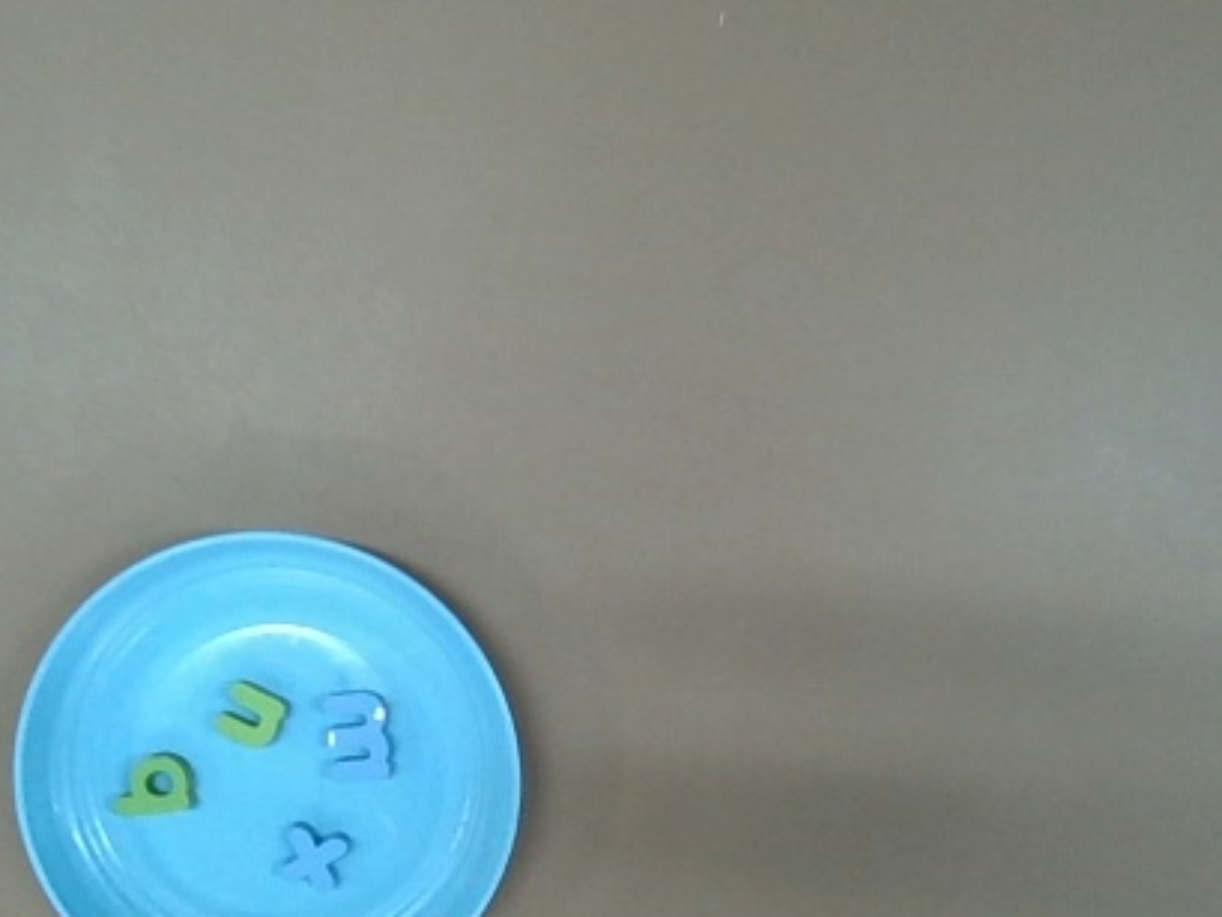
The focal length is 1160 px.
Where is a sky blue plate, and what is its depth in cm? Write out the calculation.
Position in the image: (273, 757)
Endpoints: (16, 776), (518, 776)
Apparent size = 518 − 16 = 502 px
Real size ≈ 19.9 cm
Distance from the camera = focal length × real size / apparent size = 1160 × 19.9 / 502 = 46.0 cm
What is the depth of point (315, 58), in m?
0.454
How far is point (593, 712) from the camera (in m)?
0.483
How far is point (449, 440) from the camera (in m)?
0.471
